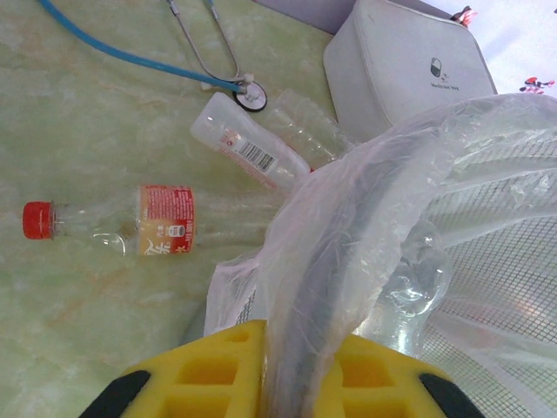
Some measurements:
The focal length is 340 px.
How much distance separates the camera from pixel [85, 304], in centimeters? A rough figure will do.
About 29 cm from the camera.
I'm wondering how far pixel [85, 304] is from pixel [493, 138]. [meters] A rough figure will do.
Straight line: 0.32 m.
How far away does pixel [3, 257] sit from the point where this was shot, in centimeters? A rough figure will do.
I'd estimate 28 cm.
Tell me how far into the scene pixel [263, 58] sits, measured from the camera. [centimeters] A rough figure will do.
It's roughly 47 cm from the lens.
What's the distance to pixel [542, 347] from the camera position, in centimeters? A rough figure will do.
The depth is 20 cm.
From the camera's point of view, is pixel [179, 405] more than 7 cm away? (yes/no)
no
